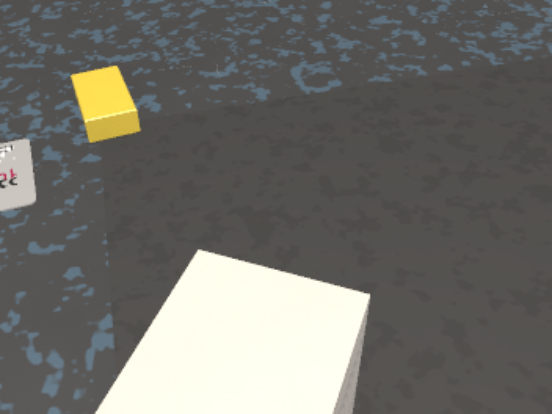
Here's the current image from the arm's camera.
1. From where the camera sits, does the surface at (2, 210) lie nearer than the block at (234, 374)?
no
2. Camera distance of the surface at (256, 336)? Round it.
Close to 14 cm.
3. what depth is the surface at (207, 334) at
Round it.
That's 14 cm.
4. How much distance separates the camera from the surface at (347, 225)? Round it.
24 cm, roughly.
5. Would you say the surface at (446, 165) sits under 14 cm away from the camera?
no
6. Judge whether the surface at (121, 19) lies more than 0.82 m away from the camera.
no
